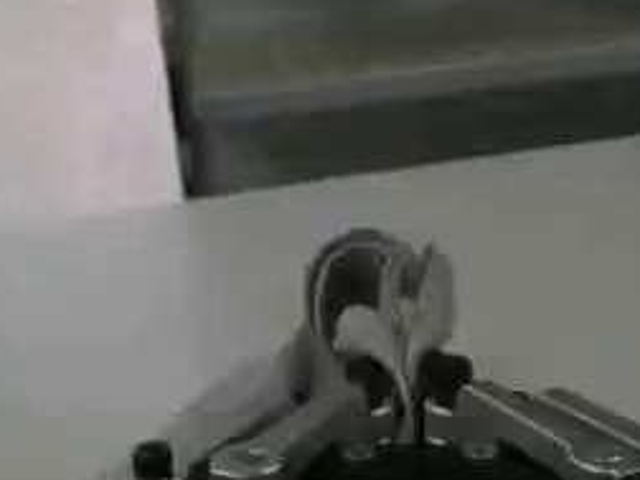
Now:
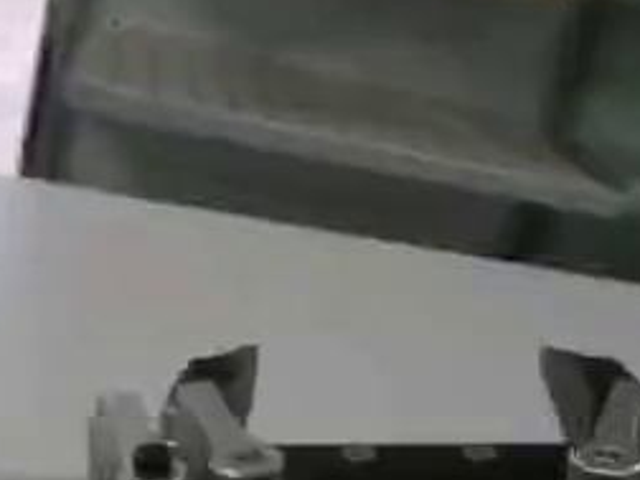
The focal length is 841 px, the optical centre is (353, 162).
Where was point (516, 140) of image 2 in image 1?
out of view
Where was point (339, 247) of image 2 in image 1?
[546, 164]
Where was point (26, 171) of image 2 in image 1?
[194, 194]
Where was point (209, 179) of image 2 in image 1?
[351, 149]
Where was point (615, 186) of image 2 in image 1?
out of view
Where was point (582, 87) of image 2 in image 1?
out of view
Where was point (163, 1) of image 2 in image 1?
out of view
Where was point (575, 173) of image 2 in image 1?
out of view
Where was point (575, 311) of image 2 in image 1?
out of view
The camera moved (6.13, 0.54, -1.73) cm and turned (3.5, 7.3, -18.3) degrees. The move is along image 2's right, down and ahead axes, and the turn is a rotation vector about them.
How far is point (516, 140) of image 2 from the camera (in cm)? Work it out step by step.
In image 1: out of view, so can't triangulate
Depth by eye ≈ 153.1 cm
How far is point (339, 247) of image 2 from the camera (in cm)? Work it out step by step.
In image 1: (546, 164)
Lens distortion: small
Corrected for the turn = (546, 164) rotated by (-3.5, -7.3, 18.3) degrees = (420, 257)
Disparity in x = 420 - 339 = 81 px
Pixels from centre = 420 - 353 = 67 px
Depth = (focal length · move right - pixels from centre · move ahead) / disparity = (841 · 6.13 - 67 · (-1.73)) / 81 = (5155.33 - (-115.91)) / 81 = 5271.24 / 81 = 65.1 cm
